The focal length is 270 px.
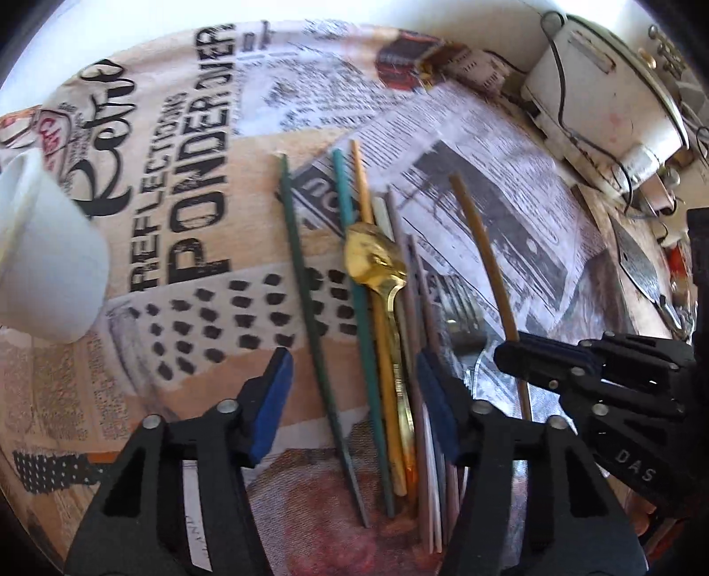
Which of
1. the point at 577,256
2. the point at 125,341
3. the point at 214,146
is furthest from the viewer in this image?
the point at 577,256

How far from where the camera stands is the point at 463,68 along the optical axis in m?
0.260

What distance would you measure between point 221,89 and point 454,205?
0.796ft

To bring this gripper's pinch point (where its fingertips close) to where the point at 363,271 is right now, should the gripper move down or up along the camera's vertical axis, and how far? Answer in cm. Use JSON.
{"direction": "up", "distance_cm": 4.2}

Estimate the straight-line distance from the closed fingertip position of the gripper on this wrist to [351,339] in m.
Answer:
0.014

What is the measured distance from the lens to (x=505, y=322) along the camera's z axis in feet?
0.419

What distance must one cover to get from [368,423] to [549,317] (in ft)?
0.535

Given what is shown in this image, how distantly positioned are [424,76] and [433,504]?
0.423 metres

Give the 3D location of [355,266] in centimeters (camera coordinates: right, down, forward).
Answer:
(0.0, -1.0, 14.6)

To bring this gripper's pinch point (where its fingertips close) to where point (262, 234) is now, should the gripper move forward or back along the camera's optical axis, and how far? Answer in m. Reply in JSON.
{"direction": "forward", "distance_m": 0.021}

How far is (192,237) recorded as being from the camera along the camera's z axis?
0.467ft

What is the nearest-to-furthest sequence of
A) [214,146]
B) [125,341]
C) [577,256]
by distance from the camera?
[125,341] → [214,146] → [577,256]

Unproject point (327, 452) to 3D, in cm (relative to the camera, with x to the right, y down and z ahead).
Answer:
(-1.4, 8.6, 12.0)

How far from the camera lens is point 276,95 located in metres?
0.197

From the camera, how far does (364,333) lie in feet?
0.468

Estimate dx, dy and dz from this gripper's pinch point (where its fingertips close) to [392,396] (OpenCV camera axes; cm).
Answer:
(1.9, 2.3, 0.2)

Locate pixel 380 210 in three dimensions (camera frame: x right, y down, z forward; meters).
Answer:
(0.017, -0.048, 0.172)

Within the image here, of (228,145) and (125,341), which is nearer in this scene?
(125,341)

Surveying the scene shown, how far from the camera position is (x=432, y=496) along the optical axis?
117 millimetres

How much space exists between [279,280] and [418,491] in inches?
5.67

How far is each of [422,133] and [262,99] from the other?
14.9 cm

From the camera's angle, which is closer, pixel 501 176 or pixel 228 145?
pixel 228 145

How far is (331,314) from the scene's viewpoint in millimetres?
145

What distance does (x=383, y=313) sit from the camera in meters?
0.145

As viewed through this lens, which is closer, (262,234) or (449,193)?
(262,234)

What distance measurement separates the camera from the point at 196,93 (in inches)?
7.28
